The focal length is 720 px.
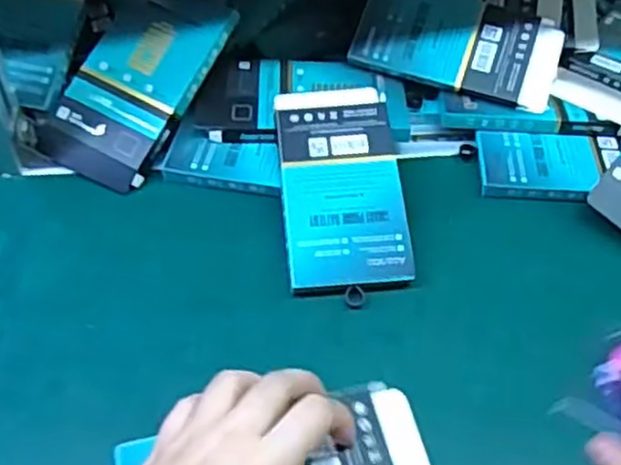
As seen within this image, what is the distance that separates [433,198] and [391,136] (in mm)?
53

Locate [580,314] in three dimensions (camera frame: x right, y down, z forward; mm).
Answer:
(174, 53, 455)

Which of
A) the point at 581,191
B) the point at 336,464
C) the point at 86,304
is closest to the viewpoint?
the point at 336,464

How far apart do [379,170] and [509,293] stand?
0.117m

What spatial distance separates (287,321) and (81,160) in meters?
0.190

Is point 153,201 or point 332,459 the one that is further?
point 153,201

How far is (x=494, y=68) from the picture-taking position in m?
0.524

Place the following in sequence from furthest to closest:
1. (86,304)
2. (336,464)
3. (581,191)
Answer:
1. (581,191)
2. (86,304)
3. (336,464)

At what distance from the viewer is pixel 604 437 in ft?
1.259

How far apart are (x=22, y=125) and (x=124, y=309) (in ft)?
0.510

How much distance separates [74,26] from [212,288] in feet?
0.743

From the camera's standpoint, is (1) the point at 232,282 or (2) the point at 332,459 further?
(1) the point at 232,282

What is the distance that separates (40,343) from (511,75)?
0.365 m

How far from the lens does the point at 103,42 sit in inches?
20.48

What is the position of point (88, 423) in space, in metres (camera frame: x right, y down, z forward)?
(-0.119, 0.102, 0.406)

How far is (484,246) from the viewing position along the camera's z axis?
481 mm

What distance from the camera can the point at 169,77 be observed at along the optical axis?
0.507m

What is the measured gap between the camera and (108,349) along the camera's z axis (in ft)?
1.414

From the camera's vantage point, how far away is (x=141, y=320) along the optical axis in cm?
44.5

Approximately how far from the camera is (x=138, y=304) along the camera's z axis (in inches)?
17.76

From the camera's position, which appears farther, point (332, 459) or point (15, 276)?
point (15, 276)

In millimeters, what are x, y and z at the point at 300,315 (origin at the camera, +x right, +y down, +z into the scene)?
(-5, 51, 447)

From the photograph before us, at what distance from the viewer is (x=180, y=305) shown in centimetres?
45.4
